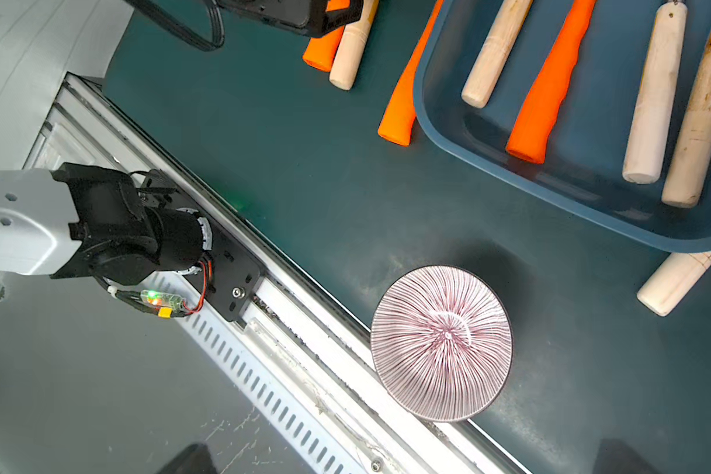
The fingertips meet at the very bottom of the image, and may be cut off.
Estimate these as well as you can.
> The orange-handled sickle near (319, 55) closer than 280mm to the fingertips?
no
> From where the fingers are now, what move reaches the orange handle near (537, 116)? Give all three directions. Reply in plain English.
Getting the fingertips onto the orange handle near (537, 116) requires moving 114mm to the right, 33mm up and 268mm forward.
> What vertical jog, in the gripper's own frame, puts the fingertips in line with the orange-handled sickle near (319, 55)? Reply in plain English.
The TCP, moving up or down in gripper coordinates to center on the orange-handled sickle near (319, 55), needs to go 72mm up.
